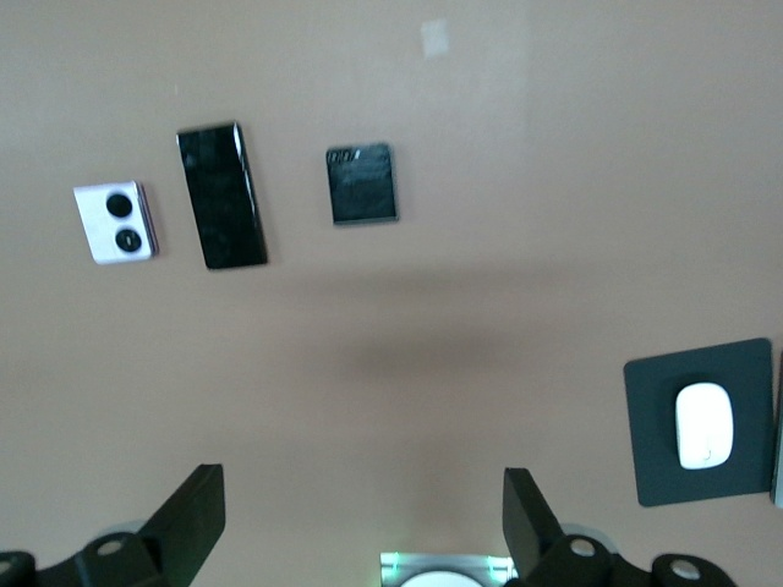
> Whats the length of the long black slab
15.4 cm
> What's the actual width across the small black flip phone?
6.9 cm
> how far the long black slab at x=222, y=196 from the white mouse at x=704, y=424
60.0 cm
